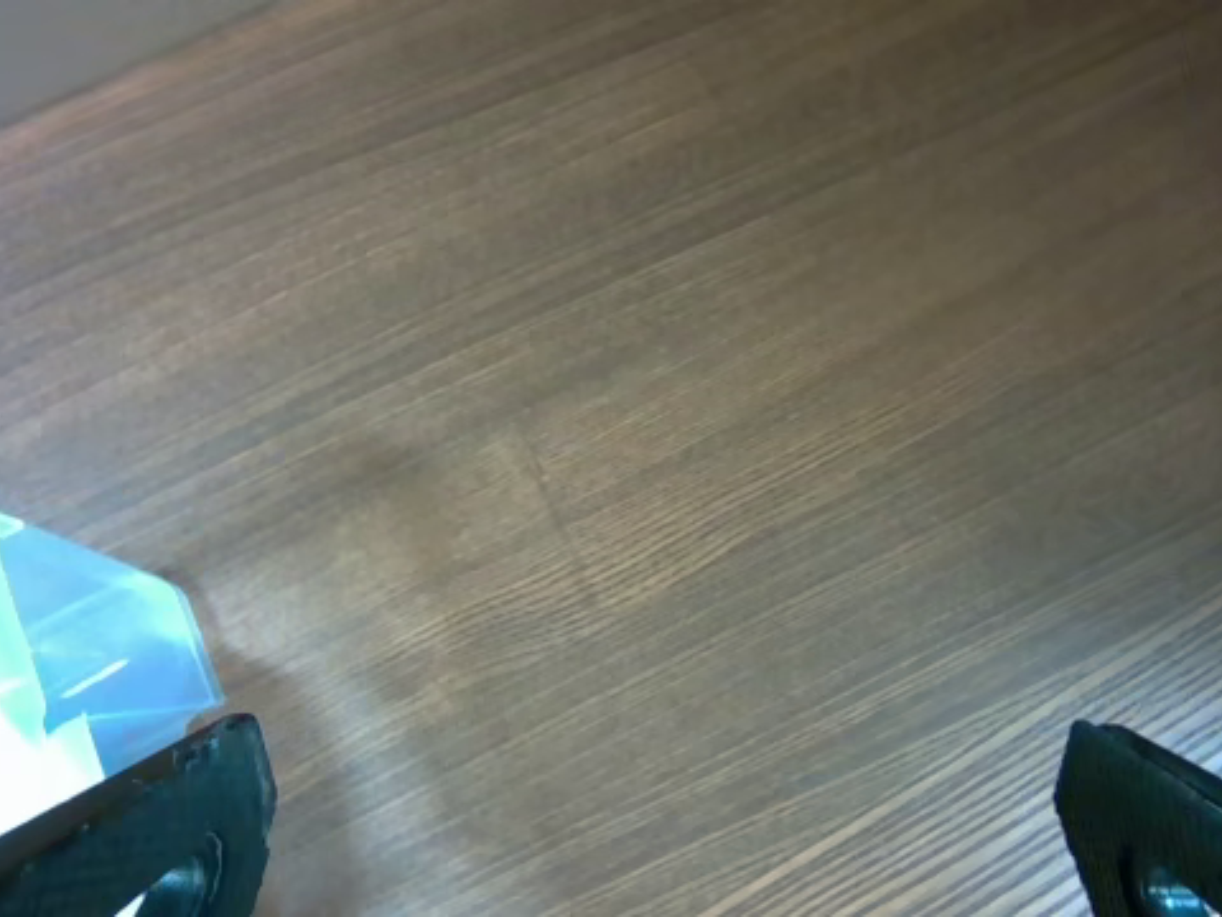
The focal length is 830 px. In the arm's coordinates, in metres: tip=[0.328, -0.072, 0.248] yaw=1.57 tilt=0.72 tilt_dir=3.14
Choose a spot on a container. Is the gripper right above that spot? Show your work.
Container: pixel (26, 625)
Where the gripper would land: (683, 719)
Offset right in the image ≈ -0.202 m
Offset up in the image ≈ 0.027 m
Image right, in the arm's axes = (cos(yaw), sin(yaw)) = (cos(1.57), sin(1.57)) = (0.001, 1.000)
Image up, in the arm's axes = (-sin(yaw), cos(yaw)) = (-1.000, 0.001)
Move = offset right · image right + offset up · image up = -0.202 · (0.001, 1.000) + 0.027 · (-1.000, 0.001) = (-0.027, -0.202) m
New position = tip + move = (0.328, -0.072) + (-0.027, -0.202) = (0.301, -0.274) m
Distance to move = √((-0.027)² + (-0.202)²) = 0.204 m
Lined up (within 0.02 m)? 0.204 ≥ 0.02, so no
